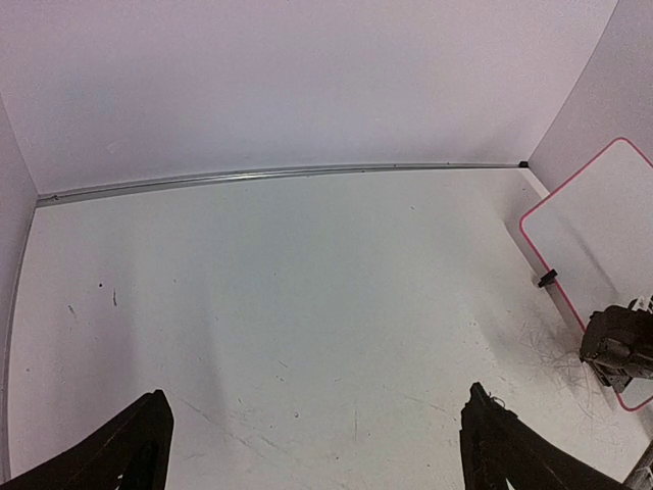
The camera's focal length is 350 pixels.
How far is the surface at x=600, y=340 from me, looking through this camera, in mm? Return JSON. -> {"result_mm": 280}
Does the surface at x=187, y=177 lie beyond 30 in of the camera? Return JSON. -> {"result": false}
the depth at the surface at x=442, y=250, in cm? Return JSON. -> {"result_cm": 54.2}
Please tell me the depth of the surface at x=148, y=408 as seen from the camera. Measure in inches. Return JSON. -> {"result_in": 3.2}
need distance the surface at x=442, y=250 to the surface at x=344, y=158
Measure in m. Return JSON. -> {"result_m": 0.253}
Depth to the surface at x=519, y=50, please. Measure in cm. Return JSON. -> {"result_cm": 53.0}
